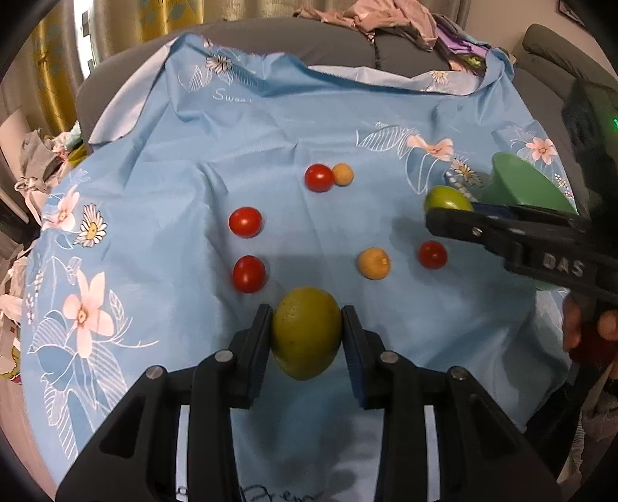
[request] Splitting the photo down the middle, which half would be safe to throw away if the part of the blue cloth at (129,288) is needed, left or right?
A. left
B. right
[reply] B
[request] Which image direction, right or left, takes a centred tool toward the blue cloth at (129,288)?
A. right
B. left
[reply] B
